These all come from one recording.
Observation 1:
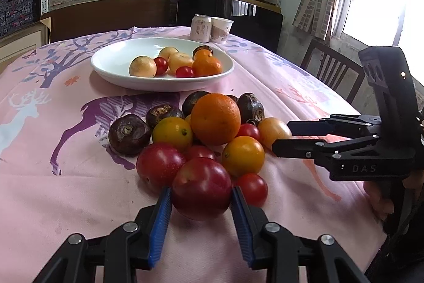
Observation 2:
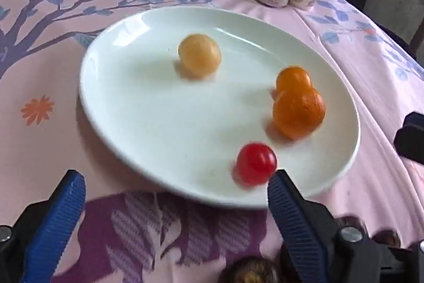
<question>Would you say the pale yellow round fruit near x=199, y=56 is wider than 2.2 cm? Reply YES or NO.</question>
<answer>YES</answer>
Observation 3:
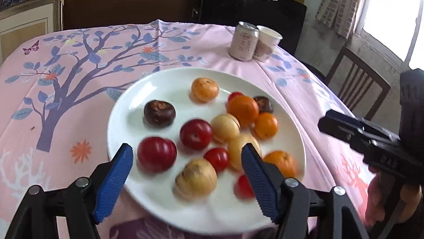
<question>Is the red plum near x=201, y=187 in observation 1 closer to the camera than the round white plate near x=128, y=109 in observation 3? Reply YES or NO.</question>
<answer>YES</answer>
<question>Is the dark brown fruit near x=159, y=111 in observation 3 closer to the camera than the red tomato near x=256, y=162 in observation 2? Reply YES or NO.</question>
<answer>NO</answer>
